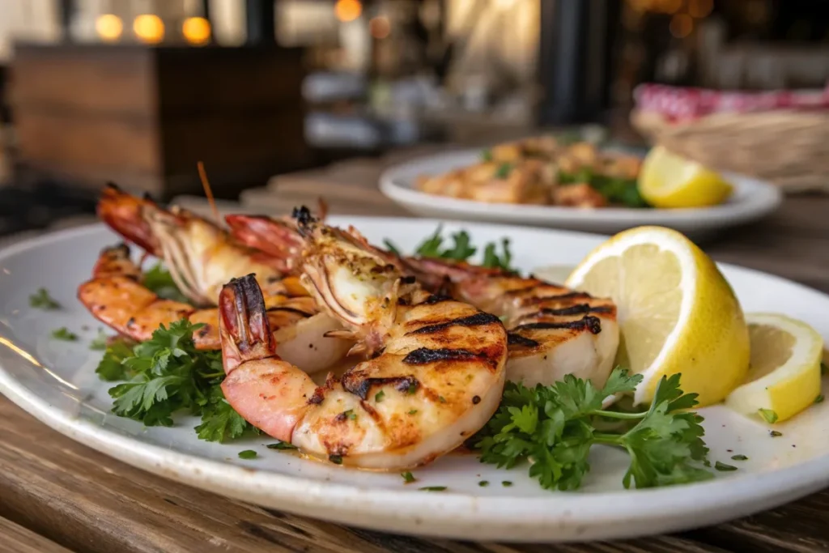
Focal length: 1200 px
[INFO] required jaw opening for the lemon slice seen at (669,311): 46 mm.
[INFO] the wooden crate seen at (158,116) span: 271 mm.
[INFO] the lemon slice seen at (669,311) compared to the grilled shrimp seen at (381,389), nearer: The grilled shrimp.
